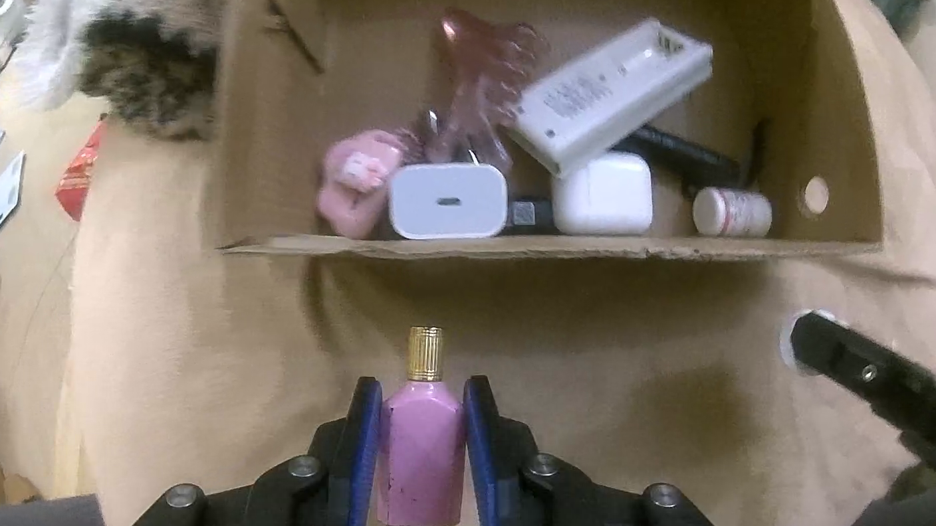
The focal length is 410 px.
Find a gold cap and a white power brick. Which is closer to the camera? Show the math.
Gold cap: pixel (426, 354), depth ≈ 10.9 cm
White power brick: pixel (611, 98), depth ≈ 16.3 cm
Compare the depths: 10.9 < 16.3
Closer to the camera: gold cap
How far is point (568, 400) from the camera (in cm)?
16.6
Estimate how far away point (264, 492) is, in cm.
6.6
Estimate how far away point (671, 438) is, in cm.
15.9
